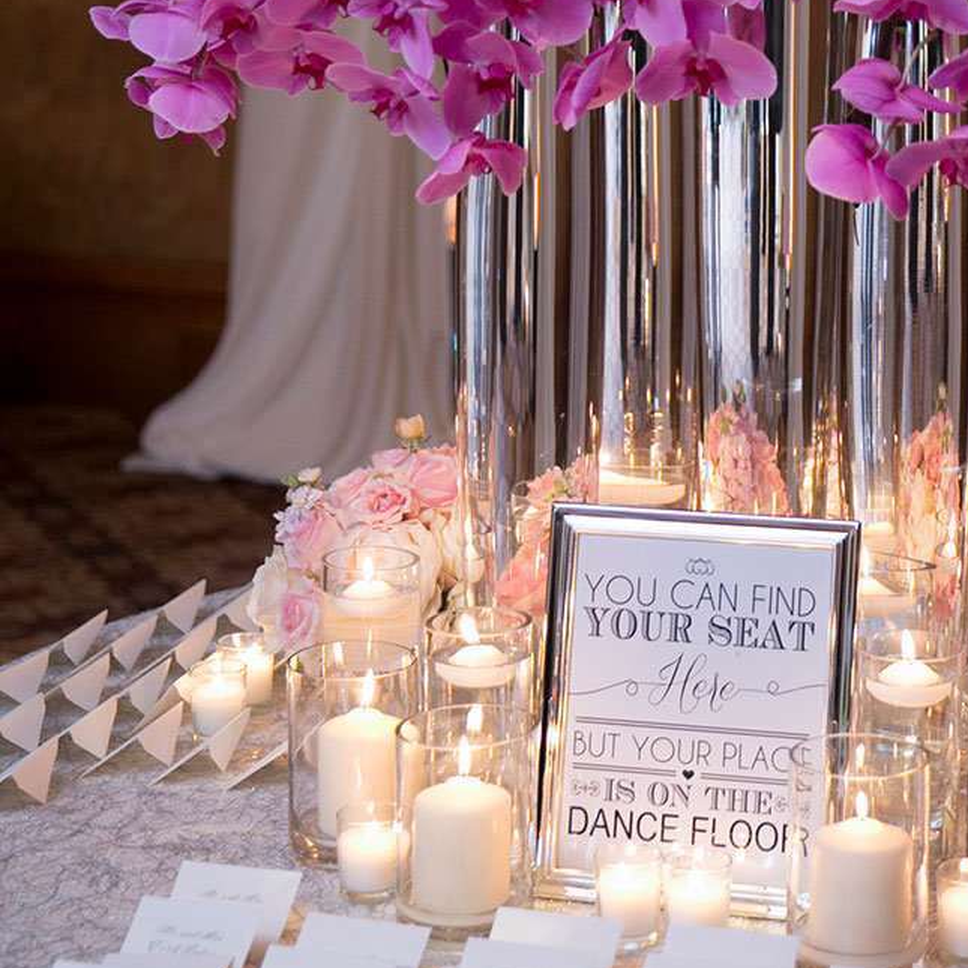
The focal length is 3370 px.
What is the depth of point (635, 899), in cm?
230.0
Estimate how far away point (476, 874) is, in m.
2.304
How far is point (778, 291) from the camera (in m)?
2.379
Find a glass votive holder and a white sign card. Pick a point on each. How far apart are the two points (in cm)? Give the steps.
Glass votive holder: pixel (857, 850), depth ≈ 224.5 cm
White sign card: pixel (688, 680), depth ≈ 236.4 cm
Offset across the image ≈ 14.9 cm
Depth offset = 236.4 - 224.5 = 11.9 cm
Distance = √(offset across the image² + depth offset²) = √(14.9² + 11.9²) = 19.1 cm
